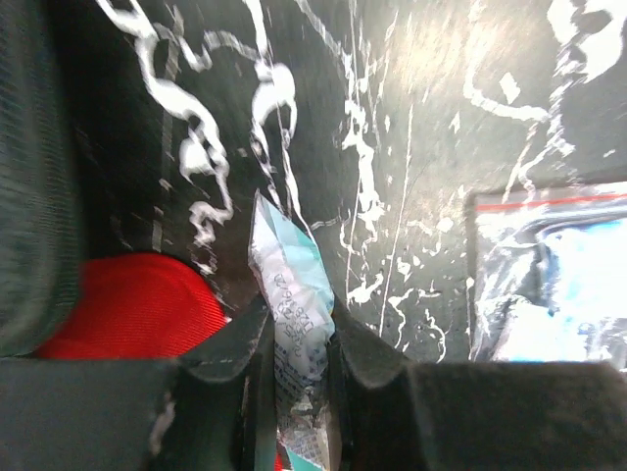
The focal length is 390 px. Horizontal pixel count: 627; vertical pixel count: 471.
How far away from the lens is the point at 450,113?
6.51 inches

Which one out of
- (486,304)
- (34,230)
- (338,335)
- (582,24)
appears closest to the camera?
(338,335)

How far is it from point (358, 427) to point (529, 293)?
0.547 ft

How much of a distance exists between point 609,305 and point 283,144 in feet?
0.56

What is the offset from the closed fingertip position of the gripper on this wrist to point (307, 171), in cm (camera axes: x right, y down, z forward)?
(0.2, -5.0, 3.2)

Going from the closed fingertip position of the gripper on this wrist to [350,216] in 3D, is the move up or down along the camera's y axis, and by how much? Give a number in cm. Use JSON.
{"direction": "up", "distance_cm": 3.0}

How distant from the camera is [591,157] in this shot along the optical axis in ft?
0.55

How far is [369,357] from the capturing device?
0.08 metres

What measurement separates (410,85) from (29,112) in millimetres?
139

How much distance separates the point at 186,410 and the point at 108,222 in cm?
18.7

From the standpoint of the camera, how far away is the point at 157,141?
0.18 meters

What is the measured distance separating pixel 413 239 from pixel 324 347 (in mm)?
108

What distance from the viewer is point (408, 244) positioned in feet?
0.63

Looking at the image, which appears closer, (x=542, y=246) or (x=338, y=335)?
(x=338, y=335)

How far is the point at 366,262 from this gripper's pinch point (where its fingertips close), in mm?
59

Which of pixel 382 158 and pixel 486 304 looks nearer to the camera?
pixel 382 158

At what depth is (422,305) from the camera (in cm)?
20.6

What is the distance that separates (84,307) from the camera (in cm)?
15.6

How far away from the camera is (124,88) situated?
172mm

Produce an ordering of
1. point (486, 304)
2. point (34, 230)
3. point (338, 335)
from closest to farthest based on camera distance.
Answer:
point (338, 335), point (34, 230), point (486, 304)

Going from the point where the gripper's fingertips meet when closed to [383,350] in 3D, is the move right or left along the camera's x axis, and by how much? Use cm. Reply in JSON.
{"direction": "right", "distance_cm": 1.8}

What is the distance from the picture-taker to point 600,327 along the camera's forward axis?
189 millimetres

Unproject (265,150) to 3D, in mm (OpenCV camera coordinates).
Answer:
(-19, -41, 179)

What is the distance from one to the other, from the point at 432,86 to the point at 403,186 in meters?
0.04

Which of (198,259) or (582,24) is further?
(198,259)

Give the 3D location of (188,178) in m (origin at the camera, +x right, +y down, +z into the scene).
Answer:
(-0.057, -0.029, 0.187)

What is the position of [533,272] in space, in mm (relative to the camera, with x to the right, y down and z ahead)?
(108, 16, 182)
